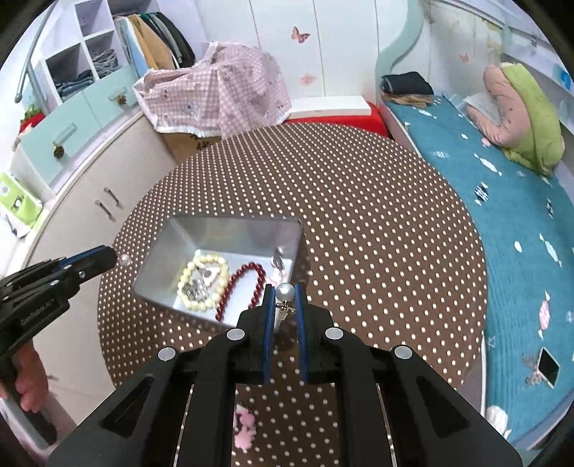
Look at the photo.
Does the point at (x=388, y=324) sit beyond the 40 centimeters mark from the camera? no
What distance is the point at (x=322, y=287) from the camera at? 21.1 centimeters
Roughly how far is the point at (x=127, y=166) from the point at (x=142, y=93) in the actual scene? 38.9 centimeters
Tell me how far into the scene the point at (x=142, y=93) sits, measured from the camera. 74.6 centimeters
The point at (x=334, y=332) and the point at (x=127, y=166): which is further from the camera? the point at (x=127, y=166)
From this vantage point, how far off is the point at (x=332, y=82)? 125.7 centimeters
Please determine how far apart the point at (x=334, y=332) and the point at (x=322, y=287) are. 14.0 centimeters
